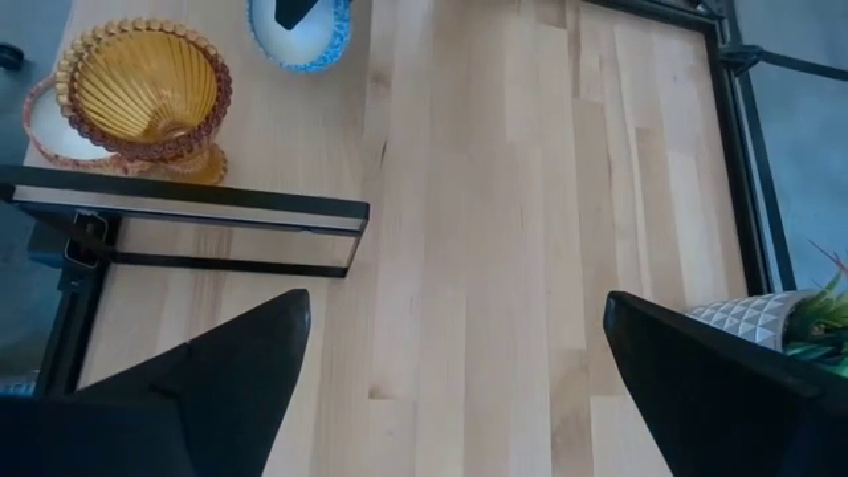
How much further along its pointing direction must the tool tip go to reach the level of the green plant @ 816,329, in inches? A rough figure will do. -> 9
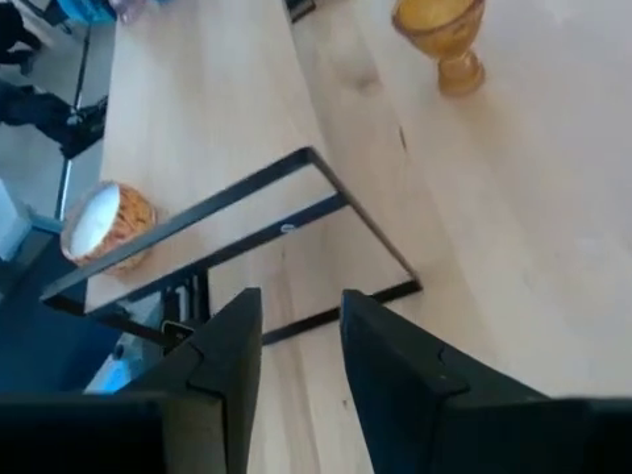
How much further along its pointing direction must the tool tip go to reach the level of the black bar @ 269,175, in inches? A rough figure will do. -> 4
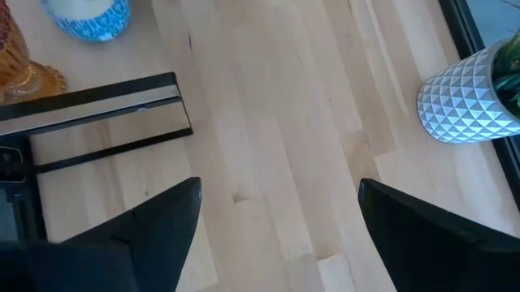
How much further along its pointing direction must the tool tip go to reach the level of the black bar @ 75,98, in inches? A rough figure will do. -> 4
